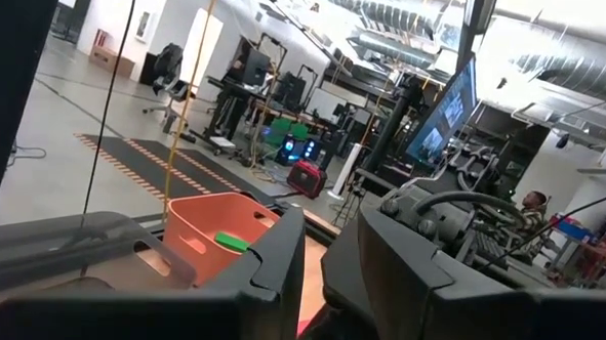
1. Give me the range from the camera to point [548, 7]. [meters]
Depth: 3.037 meters.
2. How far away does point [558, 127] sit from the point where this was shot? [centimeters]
The depth is 459.3 centimeters.
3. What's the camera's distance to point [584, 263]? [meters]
4.300 meters, roughly.
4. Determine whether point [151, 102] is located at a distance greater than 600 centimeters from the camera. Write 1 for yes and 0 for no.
0
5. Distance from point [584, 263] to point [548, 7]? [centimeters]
It's about 328.3 centimeters.
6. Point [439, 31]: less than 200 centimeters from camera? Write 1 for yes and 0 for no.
0
